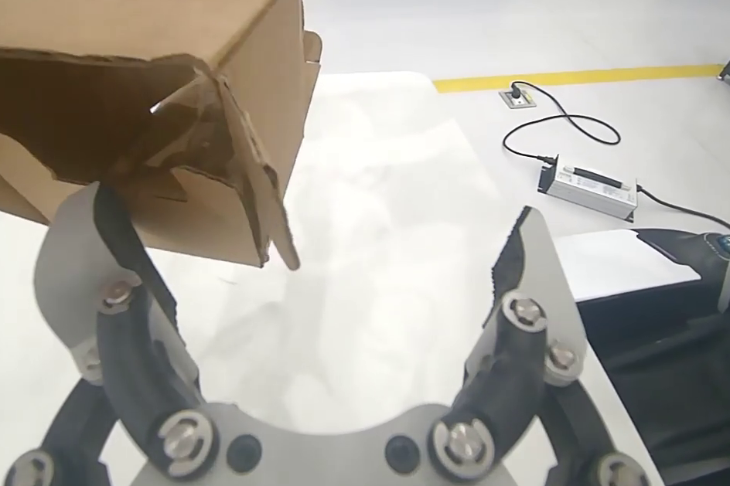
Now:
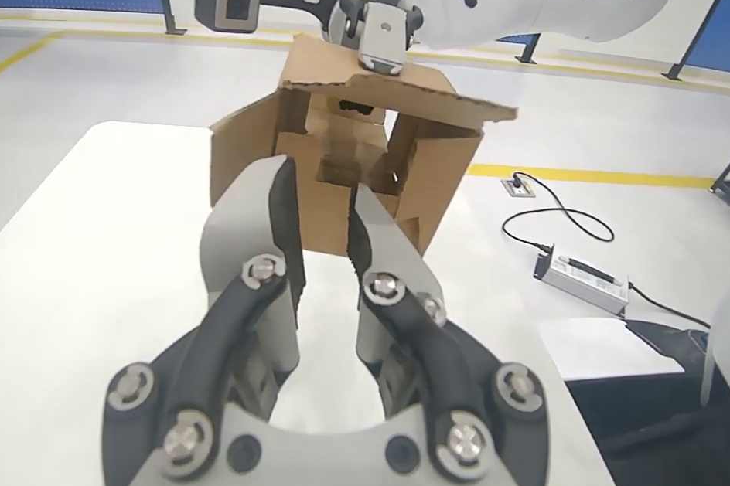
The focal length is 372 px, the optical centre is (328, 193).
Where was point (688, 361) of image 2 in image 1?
[704, 266]
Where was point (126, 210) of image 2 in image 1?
hidden
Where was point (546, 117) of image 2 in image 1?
[544, 15]
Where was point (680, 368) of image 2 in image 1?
[696, 275]
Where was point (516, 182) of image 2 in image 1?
[515, 93]
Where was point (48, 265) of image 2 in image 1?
out of view
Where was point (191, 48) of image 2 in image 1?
out of view
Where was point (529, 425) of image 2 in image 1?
on the gripper
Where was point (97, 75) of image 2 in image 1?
hidden
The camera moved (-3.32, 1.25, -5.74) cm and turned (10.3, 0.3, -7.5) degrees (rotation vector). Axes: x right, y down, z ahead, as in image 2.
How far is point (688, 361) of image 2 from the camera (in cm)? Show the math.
Match in image 1: (704, 266)
Lens distortion: too large to triangulate
Depth by eye: about 62.2 cm
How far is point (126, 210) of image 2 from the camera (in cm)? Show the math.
Match in image 1: hidden, so can't triangulate
Depth by eye: about 45.7 cm
